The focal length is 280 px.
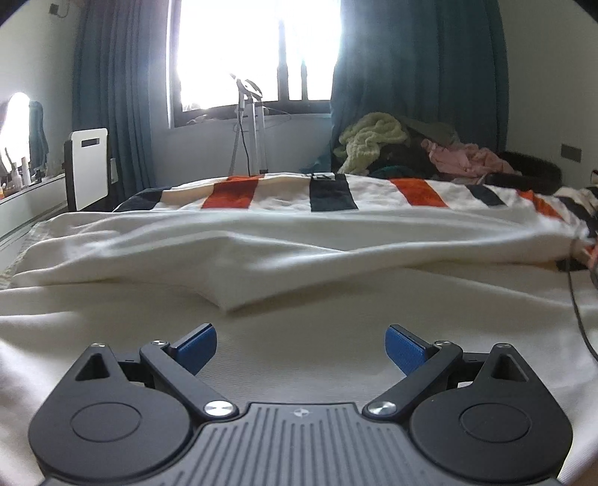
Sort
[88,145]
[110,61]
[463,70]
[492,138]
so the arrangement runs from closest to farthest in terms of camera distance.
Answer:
[88,145]
[110,61]
[463,70]
[492,138]

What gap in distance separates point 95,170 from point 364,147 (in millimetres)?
1321

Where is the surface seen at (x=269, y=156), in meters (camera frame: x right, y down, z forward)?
(-0.197, -0.647, 1.606)

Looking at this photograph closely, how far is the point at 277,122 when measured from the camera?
1.540 meters

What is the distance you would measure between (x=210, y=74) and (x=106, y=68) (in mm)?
756

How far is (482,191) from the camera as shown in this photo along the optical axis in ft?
1.980

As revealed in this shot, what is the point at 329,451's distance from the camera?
0.047 m

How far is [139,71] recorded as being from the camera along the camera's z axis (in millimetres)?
1218

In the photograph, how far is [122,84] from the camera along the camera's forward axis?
122.9cm

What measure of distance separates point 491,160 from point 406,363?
1560 millimetres

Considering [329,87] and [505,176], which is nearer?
[505,176]

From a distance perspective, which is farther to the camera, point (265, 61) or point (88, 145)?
point (265, 61)

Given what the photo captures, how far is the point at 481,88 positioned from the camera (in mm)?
1390

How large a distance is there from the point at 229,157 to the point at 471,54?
185.4 cm

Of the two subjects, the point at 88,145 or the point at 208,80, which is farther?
the point at 208,80

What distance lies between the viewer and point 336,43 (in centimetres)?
126.5

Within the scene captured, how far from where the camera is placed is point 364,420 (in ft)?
0.186

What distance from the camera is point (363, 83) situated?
4.505 ft

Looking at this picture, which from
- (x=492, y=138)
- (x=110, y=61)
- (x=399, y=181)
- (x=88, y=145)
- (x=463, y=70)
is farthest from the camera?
(x=492, y=138)

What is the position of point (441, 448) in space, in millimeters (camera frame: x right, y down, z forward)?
(29, 39, 44)

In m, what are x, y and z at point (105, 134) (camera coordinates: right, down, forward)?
(-0.971, -0.635, 1.023)

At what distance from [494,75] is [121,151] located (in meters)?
2.643

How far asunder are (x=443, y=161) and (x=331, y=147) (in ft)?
2.061
